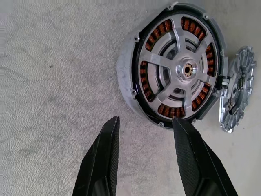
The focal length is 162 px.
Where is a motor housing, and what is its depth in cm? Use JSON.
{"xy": [125, 83], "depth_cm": 11.4}
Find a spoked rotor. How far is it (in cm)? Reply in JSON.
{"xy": [179, 69], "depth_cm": 12.3}
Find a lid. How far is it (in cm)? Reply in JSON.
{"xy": [236, 96], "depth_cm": 18.3}
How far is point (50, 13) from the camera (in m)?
0.10
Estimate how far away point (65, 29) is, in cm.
10.9
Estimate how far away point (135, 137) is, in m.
0.14
